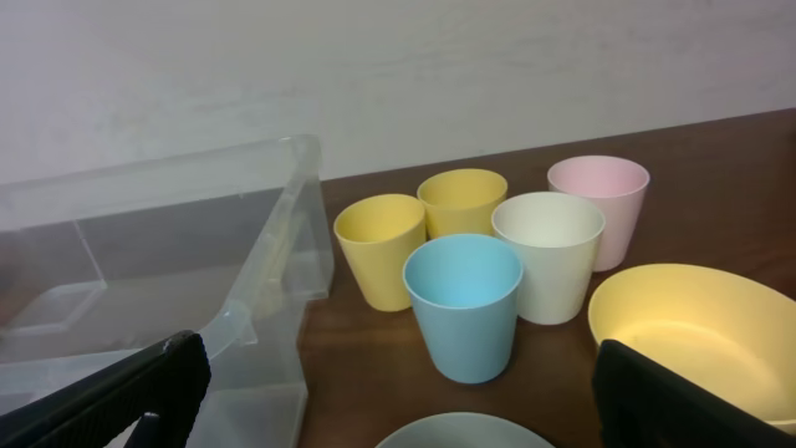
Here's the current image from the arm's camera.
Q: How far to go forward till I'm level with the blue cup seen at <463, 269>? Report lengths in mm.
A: About 179 mm
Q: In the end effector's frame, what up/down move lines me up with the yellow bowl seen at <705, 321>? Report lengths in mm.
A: 107 mm down
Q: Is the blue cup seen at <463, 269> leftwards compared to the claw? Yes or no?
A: No
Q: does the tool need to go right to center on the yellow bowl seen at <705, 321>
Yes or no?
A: Yes
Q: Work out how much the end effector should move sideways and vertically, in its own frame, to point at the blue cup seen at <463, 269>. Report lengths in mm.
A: 48 mm right; 80 mm down
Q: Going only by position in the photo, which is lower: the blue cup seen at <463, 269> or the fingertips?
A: The fingertips
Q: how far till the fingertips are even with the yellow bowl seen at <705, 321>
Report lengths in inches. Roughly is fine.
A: About 6 in
